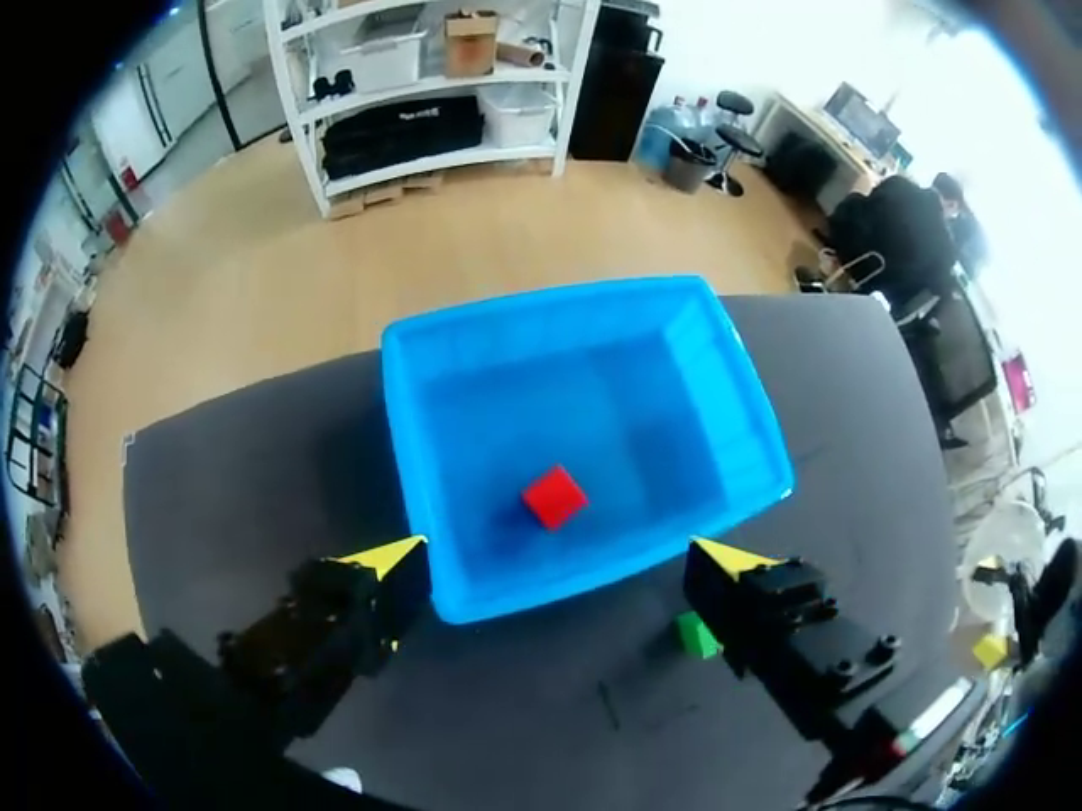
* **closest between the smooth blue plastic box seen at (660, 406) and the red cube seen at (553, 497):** the red cube
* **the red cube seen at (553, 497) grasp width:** 3 centimeters
